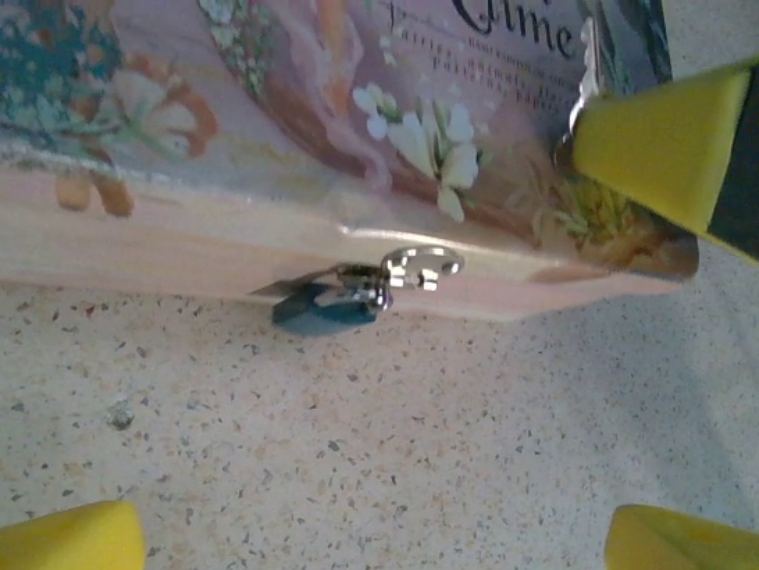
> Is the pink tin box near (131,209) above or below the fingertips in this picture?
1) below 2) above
2
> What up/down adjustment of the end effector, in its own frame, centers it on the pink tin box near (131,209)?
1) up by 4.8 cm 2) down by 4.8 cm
1
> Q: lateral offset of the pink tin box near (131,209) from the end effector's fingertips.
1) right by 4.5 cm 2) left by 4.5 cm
2
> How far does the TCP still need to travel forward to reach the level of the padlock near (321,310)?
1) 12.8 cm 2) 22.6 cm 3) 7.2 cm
3
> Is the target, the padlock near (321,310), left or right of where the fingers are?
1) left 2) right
1
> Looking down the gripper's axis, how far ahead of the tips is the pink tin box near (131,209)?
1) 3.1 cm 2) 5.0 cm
1
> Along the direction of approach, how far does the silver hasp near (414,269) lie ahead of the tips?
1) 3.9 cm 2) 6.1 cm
2
